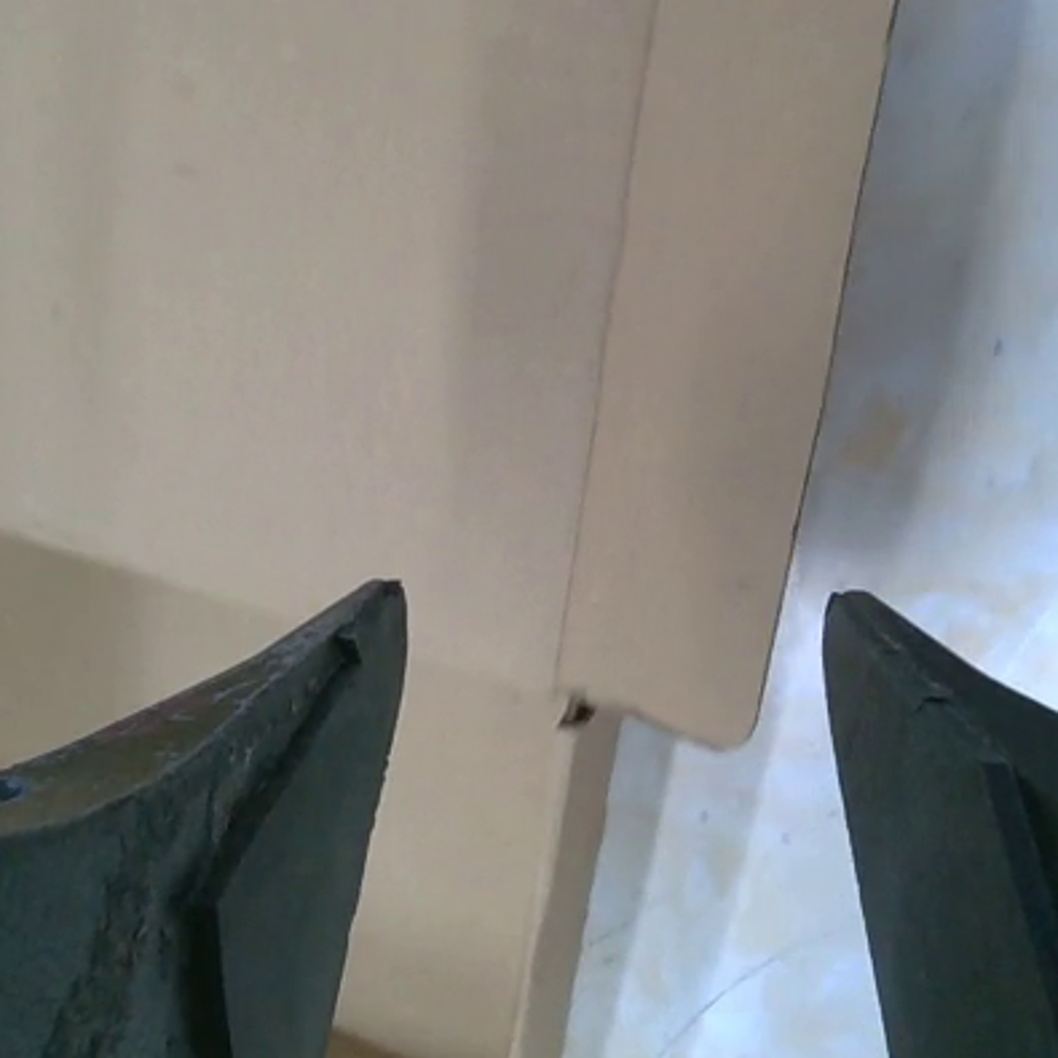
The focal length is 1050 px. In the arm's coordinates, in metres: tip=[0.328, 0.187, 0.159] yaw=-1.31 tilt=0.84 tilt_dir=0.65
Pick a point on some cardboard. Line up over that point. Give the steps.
Cardboard: at (274, 196)
Where the gripper would land: (733, 539)
Offset right in the picture ≈ -0.108 m
Offset up in the picture ≈ 0.070 m
Picture right, in the arm's axes = (cos(yaw), sin(yaw)) = (cos(-1.31), sin(-1.31)) = (0.258, -0.966)
Picture up, in the arm's axes = (-sin(yaw), cos(yaw)) = (0.966, 0.258)
Move = offset right × picture right + offset up × picture up = -0.108 × (0.258, -0.966) + 0.070 × (0.966, 0.258) = (0.040, 0.122) m
New position = tip + move = (0.328, 0.187) + (0.040, 0.122) = (0.368, 0.309) m
Distance to move = √(0.040² + 0.122²) = 0.128 m
Lined up to begin with (within 0.02 m)? 0.128 ≥ 0.02, so no
